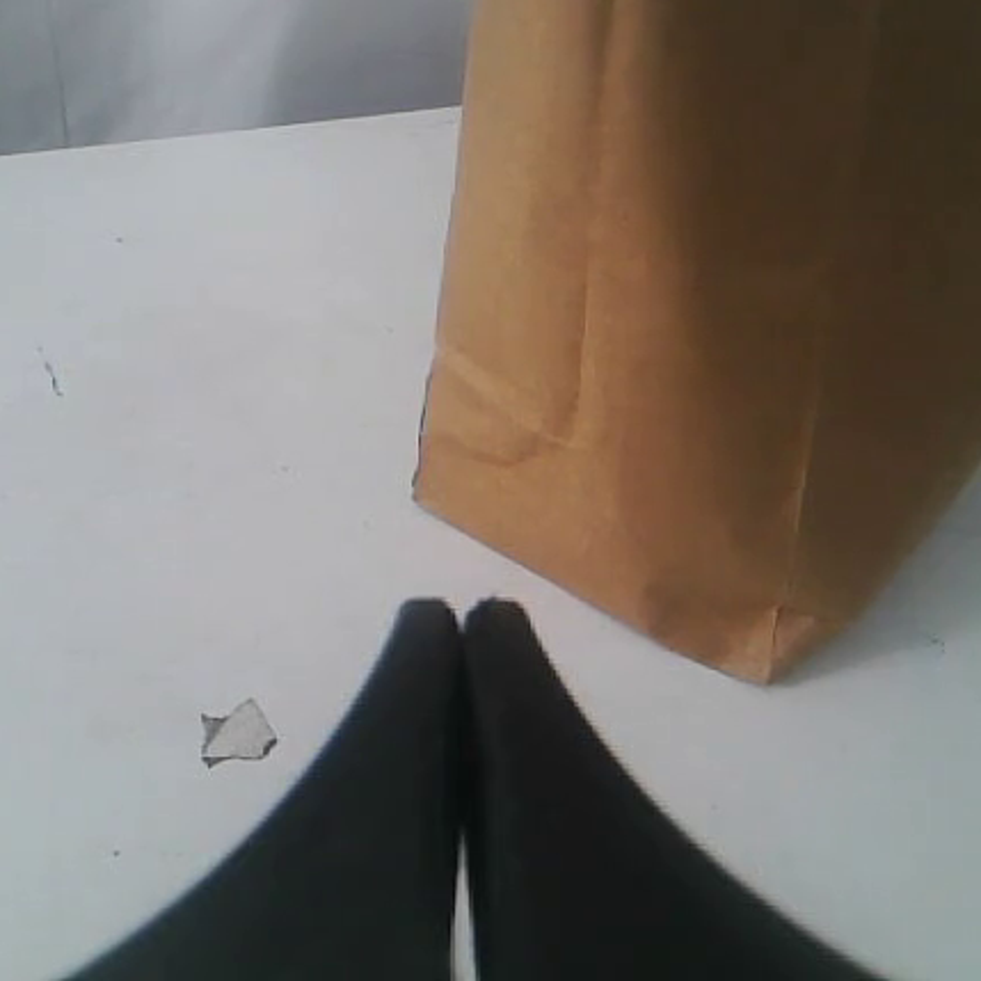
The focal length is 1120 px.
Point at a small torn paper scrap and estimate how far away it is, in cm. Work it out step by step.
Location: (238, 735)
Edge pixels: (204, 737), (272, 728)
Span in the image = √((272 - 204)² + (737 - 728)²) = 69 px
Physical span ≈ 1.9 cm
Depth = focal length · physical span / span in the image = 1120 · 1.9 / 69 = 30.8 cm
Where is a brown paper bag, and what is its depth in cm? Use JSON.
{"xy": [787, 136], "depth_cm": 25.4}
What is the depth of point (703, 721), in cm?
32.7
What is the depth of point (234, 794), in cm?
29.7
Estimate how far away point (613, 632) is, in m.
0.36
